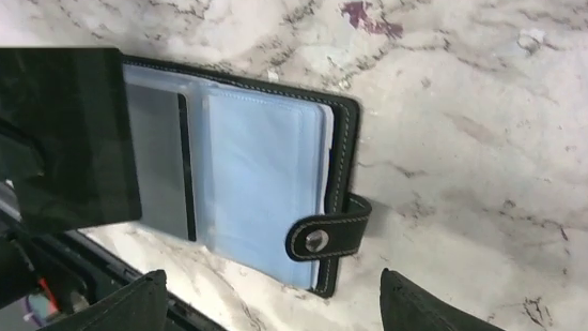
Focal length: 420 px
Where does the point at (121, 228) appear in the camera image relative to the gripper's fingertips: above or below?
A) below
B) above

B)

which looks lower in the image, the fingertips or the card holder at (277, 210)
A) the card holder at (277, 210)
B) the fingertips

B)

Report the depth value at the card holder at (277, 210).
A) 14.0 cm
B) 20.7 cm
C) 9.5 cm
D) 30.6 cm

B)

